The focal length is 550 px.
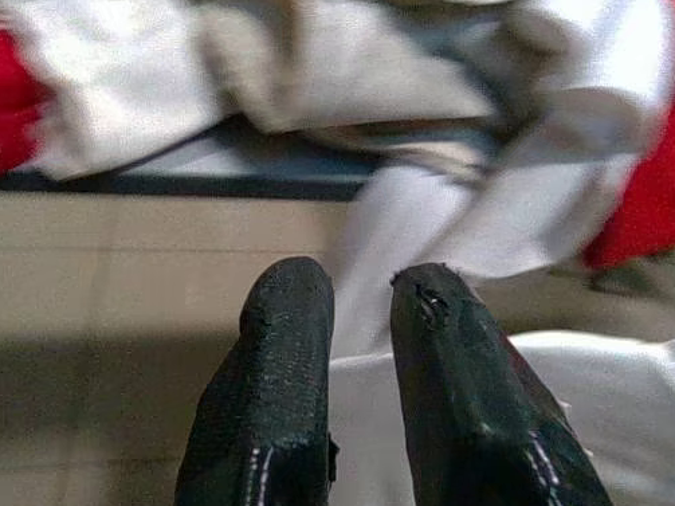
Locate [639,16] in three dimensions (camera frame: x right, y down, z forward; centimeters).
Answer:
(13.7, -10.8, 25.0)

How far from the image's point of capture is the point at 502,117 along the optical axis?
26.7 centimetres

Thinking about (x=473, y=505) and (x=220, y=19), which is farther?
(x=220, y=19)

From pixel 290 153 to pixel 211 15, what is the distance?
77mm

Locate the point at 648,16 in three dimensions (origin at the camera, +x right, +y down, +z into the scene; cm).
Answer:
(14.3, -10.9, 25.3)

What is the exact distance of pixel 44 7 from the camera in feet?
0.852

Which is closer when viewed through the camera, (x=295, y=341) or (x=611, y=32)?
(x=295, y=341)

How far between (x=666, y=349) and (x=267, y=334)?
233mm

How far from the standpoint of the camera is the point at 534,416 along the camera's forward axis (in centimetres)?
6.2

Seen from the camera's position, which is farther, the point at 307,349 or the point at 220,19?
the point at 220,19

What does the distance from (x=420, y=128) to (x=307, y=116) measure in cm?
6.2

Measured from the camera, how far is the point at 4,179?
0.806 feet

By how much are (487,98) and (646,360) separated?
13.8cm

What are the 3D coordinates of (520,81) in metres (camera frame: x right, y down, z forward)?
(0.085, -0.080, 0.255)

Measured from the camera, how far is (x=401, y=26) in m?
0.254

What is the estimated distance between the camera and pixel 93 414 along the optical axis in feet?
2.941

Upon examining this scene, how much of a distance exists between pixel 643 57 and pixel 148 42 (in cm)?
22.9

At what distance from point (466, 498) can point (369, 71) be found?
0.221 m

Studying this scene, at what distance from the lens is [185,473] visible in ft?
0.193

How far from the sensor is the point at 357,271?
281mm

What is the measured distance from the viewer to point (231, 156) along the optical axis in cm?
27.3
